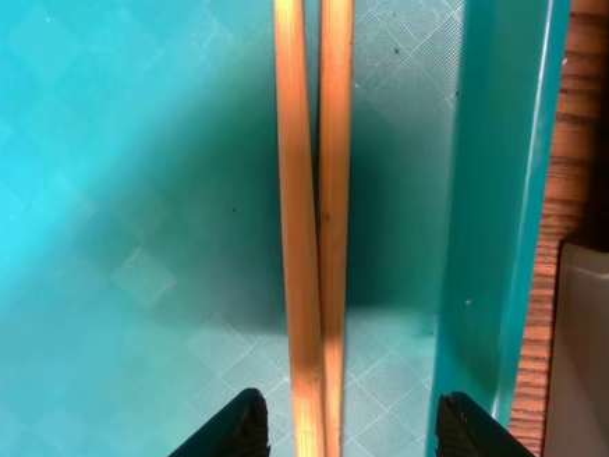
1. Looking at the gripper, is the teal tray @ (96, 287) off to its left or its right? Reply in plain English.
That's left.
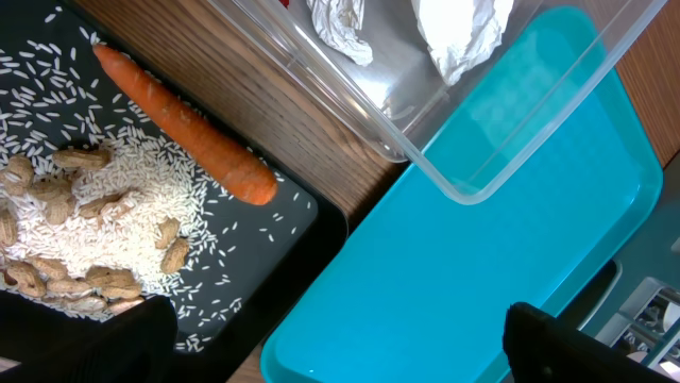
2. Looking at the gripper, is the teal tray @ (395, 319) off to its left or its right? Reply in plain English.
That's right.
